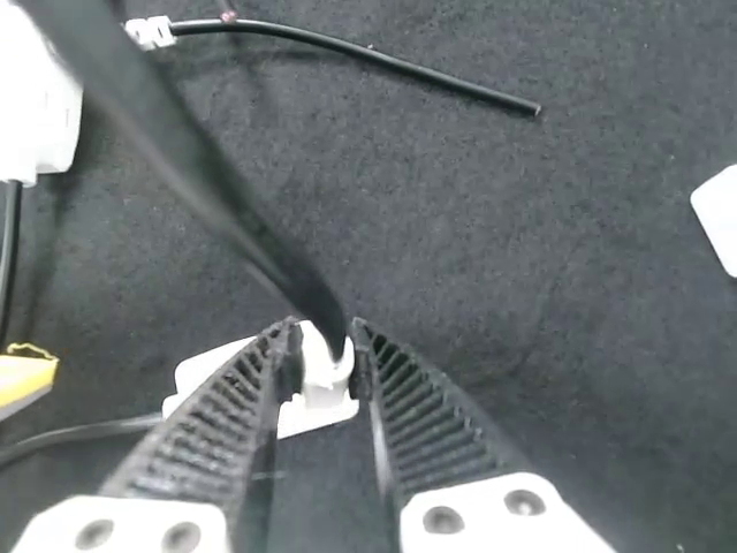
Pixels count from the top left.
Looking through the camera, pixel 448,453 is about 0.09 meters away.
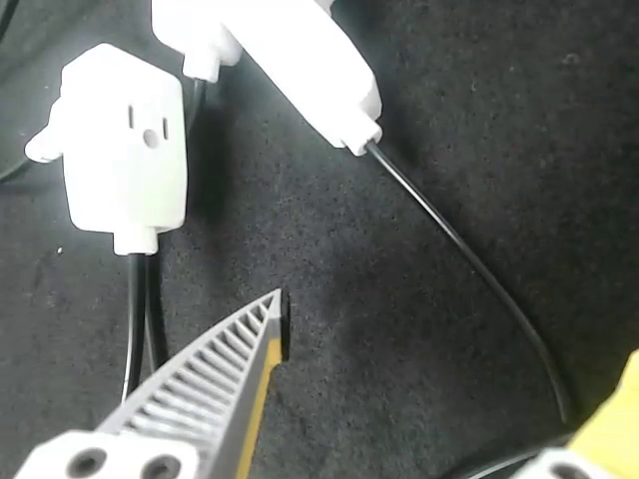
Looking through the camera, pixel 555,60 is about 0.12 meters away.
